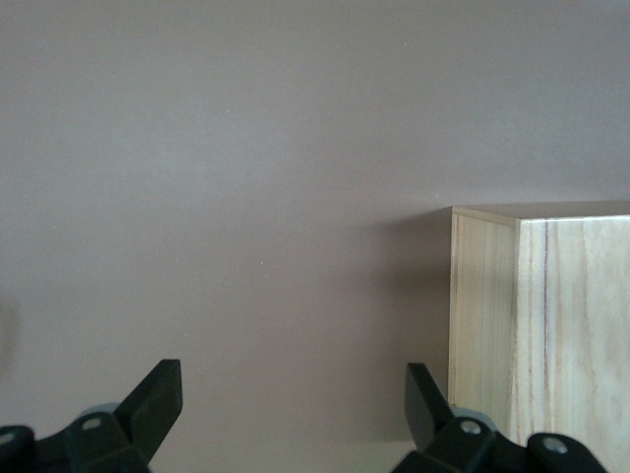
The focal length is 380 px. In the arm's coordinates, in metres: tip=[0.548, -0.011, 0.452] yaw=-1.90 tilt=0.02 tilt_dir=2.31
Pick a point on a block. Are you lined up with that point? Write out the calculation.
Block: at (538, 345)
Spot straight below the gripper: (315, 248)
Gap right in the image: about 0.250 m
Gap up in the image: about -0.087 m
Image right, in the arm's axes = (cos(yaw), sin(yaw)) = (cos(-1.90), sin(-1.90)) = (-0.323, -0.946)
Image up, in the arm's axes = (-sin(yaw), cos(yaw)) = (0.946, -0.323)
Move = gap right * image right + gap up * image up = 0.250 * (-0.323, -0.946) + (-0.087) * (0.946, -0.323) = (-0.163, -0.208) m
Goal = tip + move = (0.548, -0.011) + (-0.163, -0.208) = (0.385, -0.219) m
Length of the move = sqrt((-0.163)^2 + (-0.208)^2) = 0.264 m
Lined up (within 0.02 m)? 0.264 >= 0.02, so no
